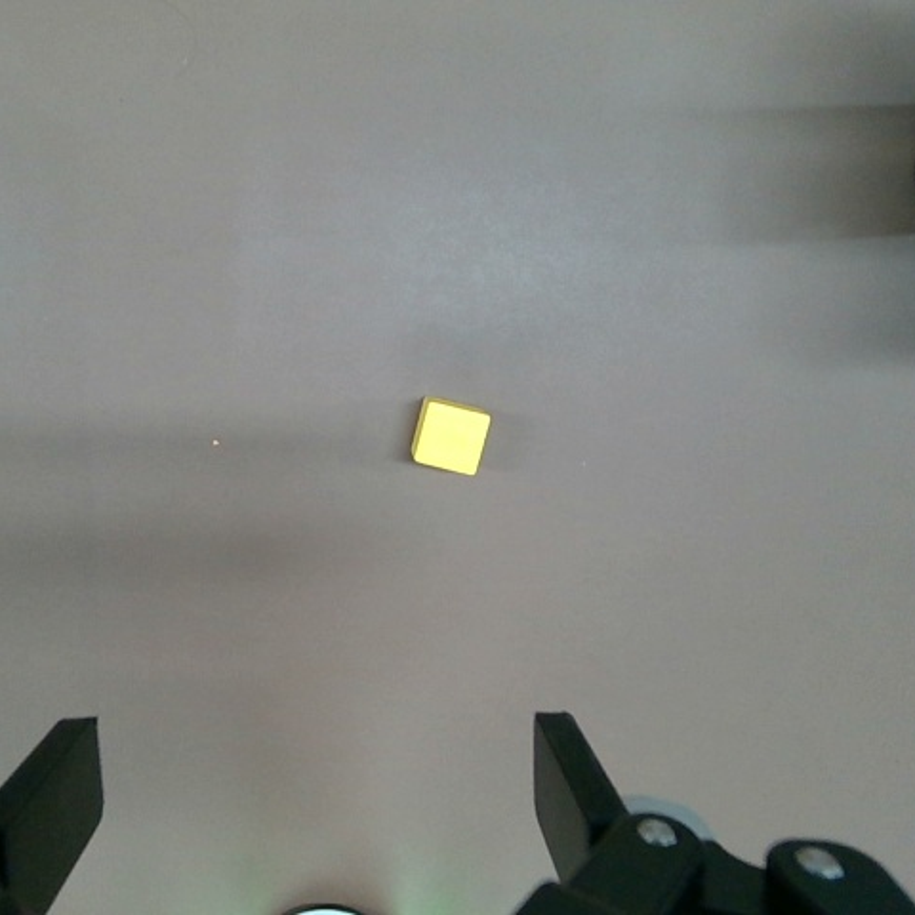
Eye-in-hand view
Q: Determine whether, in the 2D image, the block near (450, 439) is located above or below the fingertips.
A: above
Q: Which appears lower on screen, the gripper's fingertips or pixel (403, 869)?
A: pixel (403, 869)
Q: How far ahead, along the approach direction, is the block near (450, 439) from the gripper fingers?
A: 422 millimetres
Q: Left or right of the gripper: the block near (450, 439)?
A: right
